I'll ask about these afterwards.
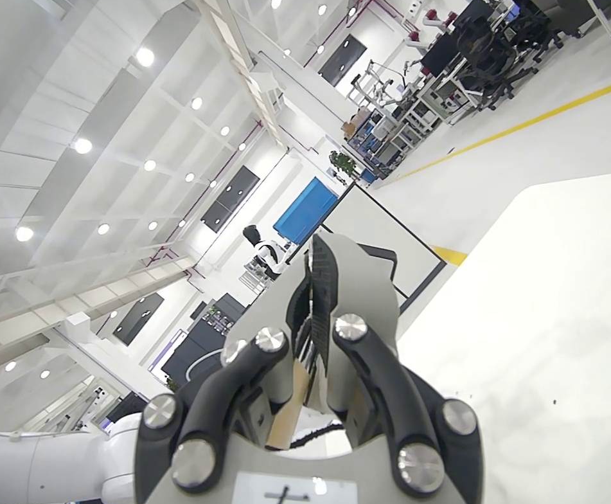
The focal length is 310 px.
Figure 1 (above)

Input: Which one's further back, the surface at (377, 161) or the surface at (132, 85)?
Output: That's the surface at (377, 161).
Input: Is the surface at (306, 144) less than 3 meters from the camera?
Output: No
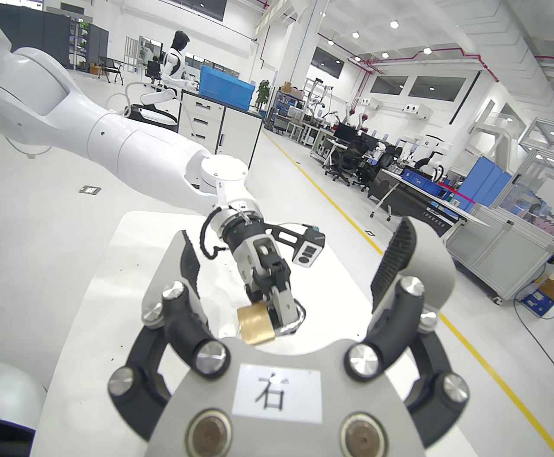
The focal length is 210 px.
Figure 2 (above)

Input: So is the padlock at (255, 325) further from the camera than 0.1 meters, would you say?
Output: Yes
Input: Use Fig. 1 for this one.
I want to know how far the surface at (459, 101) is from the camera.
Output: 5.06 meters or so.
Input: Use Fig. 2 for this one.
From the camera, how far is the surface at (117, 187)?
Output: Its depth is about 1.90 meters.
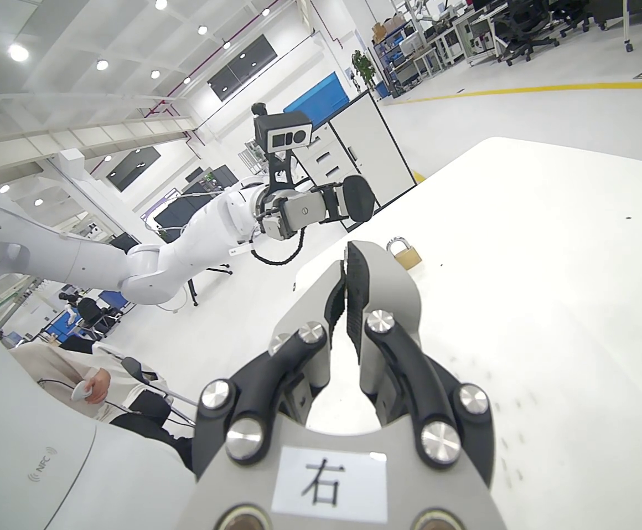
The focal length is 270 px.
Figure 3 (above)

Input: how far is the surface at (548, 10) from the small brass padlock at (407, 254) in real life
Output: They're about 5.33 meters apart.
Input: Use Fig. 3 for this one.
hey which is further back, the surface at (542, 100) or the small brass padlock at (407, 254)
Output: Farther: the surface at (542, 100)
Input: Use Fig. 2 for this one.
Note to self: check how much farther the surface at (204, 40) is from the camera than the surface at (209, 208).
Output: Roughly 5.77 meters farther from the camera.
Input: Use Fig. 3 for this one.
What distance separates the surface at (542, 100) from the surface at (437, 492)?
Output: Estimated: 3.20 meters.
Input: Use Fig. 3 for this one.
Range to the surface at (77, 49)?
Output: Approximately 3.42 meters.
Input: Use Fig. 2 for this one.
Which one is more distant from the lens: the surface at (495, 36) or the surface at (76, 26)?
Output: The surface at (76, 26), it's more distant.
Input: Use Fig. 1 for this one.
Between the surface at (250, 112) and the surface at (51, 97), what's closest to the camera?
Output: The surface at (51, 97), it seems.
